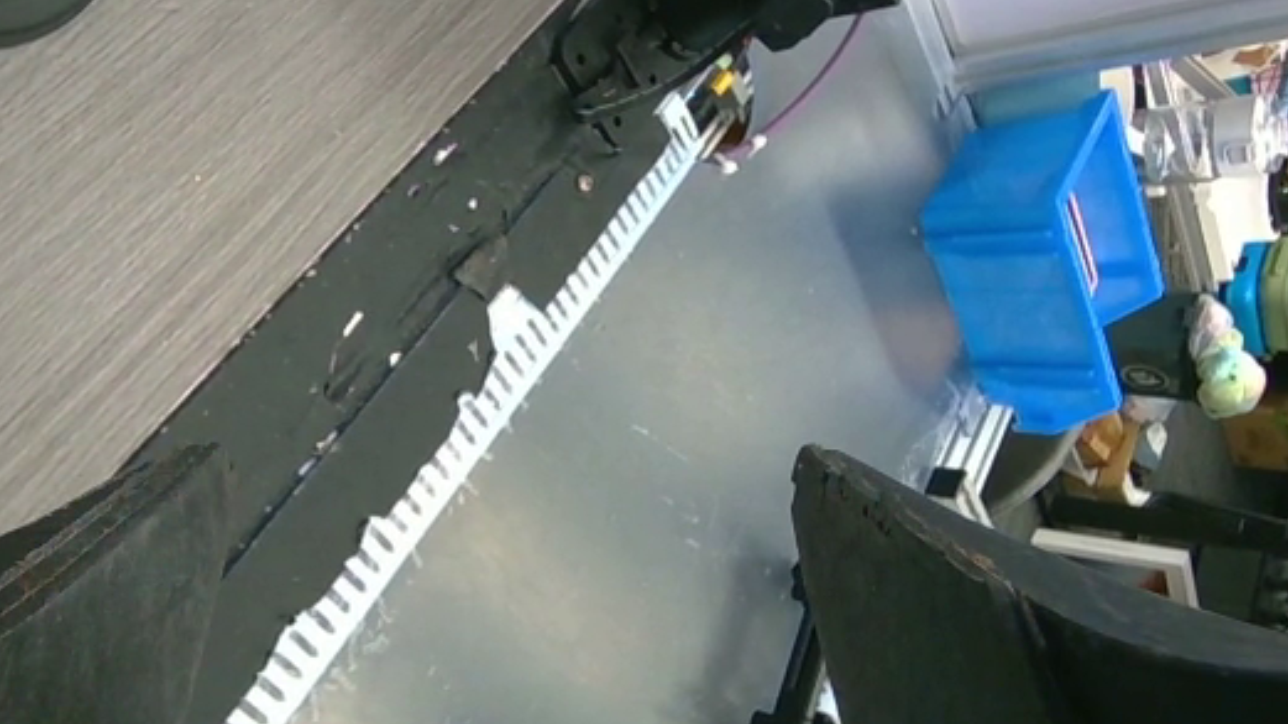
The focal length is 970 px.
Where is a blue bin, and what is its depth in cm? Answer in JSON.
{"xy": [1037, 226], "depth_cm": 70.1}
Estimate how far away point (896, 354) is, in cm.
75.2
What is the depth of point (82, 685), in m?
0.099
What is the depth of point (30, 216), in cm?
33.9
